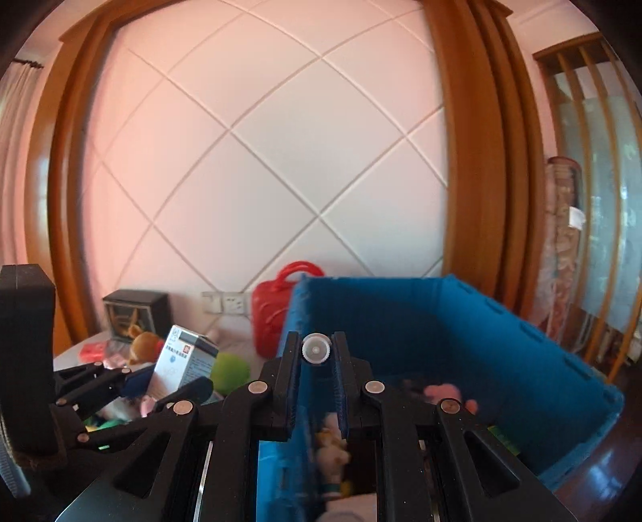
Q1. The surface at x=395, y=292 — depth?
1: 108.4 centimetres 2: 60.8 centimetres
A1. 2

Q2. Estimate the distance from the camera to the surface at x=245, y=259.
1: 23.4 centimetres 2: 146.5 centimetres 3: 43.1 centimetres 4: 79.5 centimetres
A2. 4

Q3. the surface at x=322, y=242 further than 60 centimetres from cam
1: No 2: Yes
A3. 2

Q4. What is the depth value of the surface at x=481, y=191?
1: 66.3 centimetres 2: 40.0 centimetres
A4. 1

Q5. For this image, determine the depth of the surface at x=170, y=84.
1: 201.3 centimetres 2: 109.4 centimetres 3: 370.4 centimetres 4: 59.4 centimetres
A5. 4

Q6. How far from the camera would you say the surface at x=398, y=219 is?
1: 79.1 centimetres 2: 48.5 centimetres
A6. 1

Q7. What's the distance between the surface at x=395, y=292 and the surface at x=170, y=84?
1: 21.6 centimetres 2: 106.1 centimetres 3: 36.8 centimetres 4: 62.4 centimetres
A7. 2

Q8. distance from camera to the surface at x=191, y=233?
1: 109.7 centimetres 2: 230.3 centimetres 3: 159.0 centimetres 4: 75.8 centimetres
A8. 4

